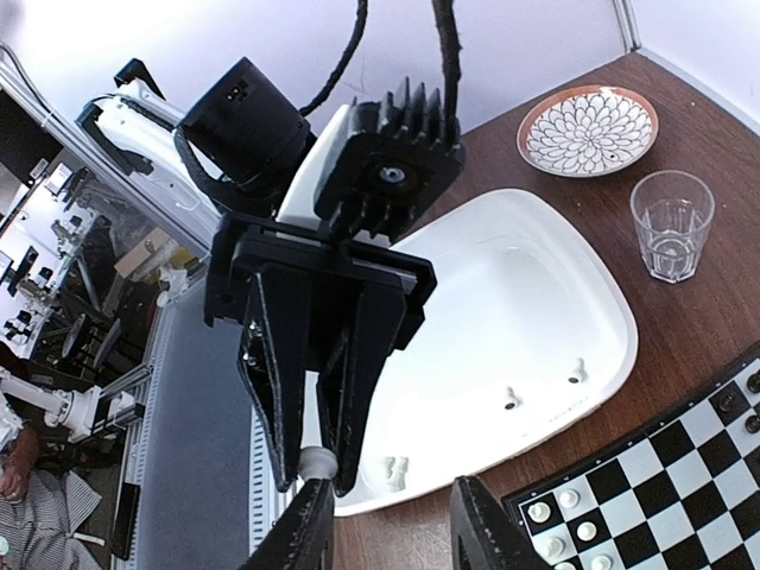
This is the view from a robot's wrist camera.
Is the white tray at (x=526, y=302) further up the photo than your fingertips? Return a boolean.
true

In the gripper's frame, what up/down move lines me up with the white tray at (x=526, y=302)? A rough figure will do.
down: 4 in

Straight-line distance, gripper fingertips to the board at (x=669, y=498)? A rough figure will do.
12 in

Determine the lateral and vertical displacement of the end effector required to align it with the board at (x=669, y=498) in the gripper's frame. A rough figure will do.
right: 9 in / down: 7 in

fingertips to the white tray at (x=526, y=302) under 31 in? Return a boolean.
true

